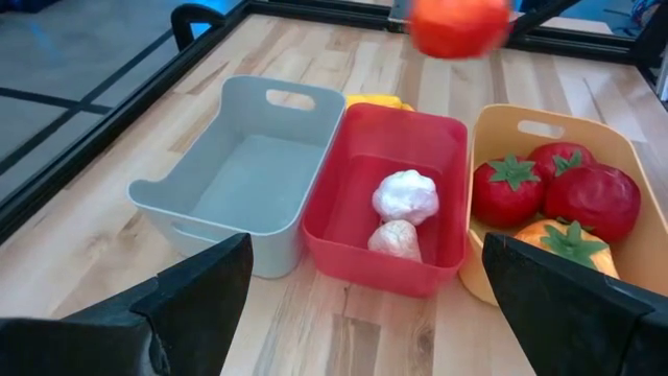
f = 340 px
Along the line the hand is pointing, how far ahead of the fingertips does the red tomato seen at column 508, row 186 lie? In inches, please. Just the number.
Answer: 7.4
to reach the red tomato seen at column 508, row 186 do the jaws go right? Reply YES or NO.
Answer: YES
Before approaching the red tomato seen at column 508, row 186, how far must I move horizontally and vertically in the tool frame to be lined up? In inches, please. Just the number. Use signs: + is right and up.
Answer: [5.6, -1.7]
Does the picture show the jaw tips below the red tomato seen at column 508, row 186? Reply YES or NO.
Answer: YES
